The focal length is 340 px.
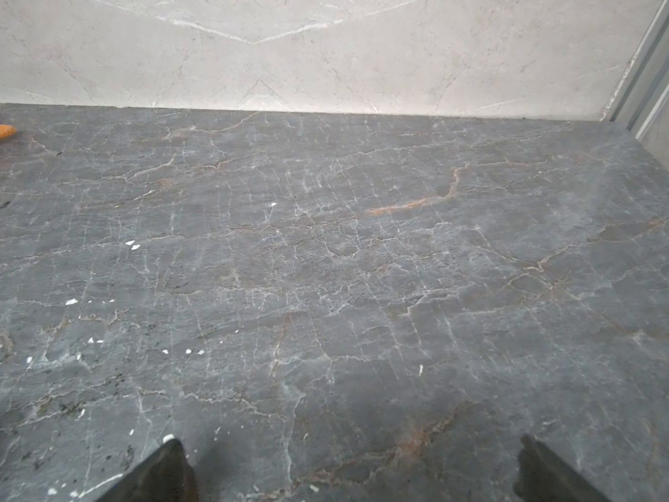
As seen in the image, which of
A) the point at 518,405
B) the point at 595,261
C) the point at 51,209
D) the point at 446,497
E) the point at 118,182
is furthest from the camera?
the point at 118,182

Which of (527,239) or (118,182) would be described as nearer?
(527,239)

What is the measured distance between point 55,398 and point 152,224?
12.8cm

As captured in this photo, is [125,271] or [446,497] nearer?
[446,497]

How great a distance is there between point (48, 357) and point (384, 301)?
19.7 cm

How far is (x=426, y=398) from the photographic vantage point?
0.173m

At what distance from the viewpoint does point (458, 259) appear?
237mm

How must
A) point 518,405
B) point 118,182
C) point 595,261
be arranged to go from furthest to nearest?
point 118,182, point 595,261, point 518,405

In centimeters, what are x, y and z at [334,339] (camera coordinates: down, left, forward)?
(5.0, 0.0, 20.0)

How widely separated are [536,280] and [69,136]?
46.3 cm

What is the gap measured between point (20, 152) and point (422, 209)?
1.288 feet

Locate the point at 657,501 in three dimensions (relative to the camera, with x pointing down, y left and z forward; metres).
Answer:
(0.104, -0.144, 0.136)

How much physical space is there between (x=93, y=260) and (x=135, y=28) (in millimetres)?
280

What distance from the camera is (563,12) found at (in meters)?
0.340

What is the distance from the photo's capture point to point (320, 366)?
7.43 inches

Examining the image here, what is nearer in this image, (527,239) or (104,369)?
(104,369)

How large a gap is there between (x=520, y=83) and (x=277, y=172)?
0.980 ft

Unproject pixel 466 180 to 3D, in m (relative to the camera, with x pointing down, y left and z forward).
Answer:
(-0.060, -0.121, 0.300)

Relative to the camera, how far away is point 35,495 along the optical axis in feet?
0.515

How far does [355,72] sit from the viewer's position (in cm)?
39.8

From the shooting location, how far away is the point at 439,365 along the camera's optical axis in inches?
7.28

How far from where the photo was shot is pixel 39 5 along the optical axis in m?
0.394

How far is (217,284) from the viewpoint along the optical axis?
232 mm
